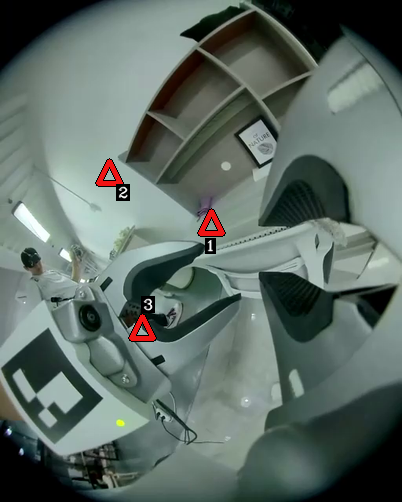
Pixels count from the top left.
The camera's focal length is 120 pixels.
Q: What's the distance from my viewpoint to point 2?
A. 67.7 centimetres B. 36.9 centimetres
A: A.
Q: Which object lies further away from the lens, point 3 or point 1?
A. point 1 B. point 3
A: A.
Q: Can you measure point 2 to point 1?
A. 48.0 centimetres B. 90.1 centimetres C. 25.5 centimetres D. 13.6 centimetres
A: B.
